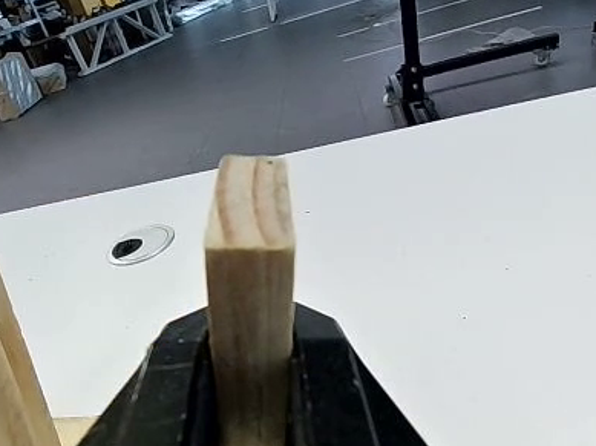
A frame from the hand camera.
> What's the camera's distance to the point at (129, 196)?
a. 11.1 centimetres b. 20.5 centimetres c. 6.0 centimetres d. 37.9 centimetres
d
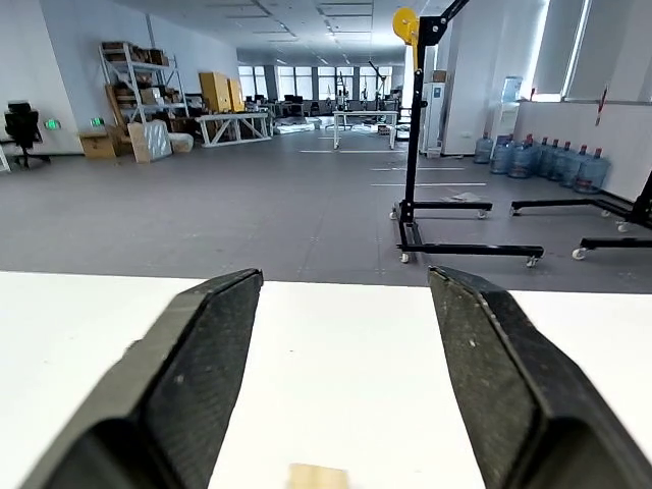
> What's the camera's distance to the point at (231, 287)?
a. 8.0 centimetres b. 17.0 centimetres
a
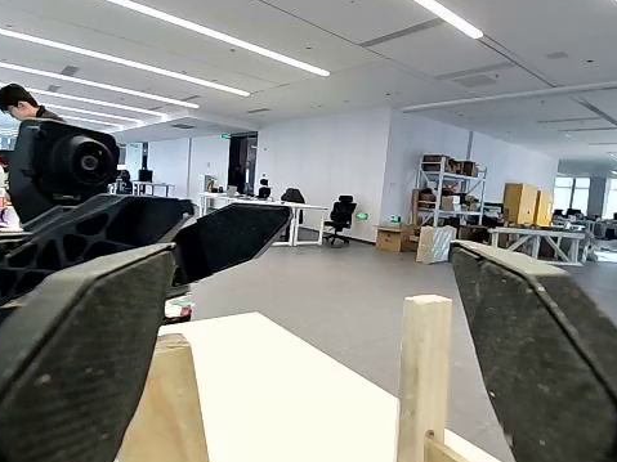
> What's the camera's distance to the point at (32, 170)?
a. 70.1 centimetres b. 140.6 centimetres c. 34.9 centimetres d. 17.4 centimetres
d
